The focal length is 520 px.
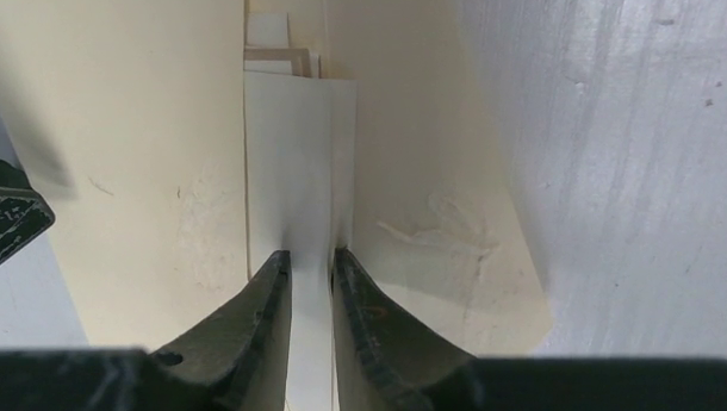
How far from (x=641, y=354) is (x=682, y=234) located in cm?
4.3

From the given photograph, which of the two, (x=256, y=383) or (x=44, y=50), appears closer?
(x=256, y=383)

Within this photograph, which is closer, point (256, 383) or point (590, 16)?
point (256, 383)

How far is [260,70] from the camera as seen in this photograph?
0.429ft

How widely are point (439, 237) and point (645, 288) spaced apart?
0.174 ft

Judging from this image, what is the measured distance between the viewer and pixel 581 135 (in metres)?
0.12

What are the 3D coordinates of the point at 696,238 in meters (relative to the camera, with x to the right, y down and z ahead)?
(0.079, 0.008, 0.129)

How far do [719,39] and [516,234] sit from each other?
2.33 inches

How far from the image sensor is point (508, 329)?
15.5 cm

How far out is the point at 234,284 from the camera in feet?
0.56

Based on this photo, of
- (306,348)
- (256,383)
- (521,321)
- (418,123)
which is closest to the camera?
(256,383)

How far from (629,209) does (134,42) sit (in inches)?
5.26

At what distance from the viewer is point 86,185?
0.534 feet

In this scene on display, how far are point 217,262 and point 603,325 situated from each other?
116mm

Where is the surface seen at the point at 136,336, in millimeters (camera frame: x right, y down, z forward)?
(-90, 52, 196)

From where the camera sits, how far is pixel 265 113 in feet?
0.45

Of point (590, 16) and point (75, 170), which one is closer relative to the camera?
point (590, 16)

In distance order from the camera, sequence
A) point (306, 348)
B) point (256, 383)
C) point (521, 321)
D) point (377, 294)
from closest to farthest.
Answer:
point (256, 383)
point (377, 294)
point (521, 321)
point (306, 348)

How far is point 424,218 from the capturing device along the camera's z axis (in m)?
0.14

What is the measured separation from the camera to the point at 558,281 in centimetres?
14.3

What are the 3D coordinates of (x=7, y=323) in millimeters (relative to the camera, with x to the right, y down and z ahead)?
(-159, 53, 215)

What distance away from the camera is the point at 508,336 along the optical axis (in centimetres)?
15.6

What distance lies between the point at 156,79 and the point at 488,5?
88 millimetres
